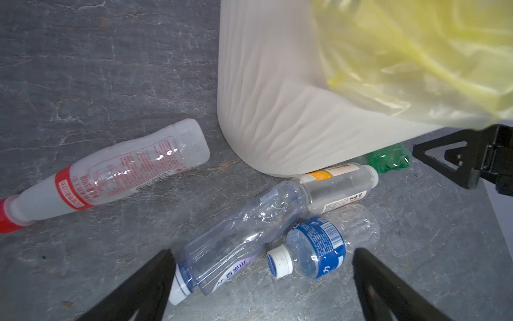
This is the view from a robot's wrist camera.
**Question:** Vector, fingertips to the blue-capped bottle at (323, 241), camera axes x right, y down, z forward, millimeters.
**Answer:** (78, 45, 127)

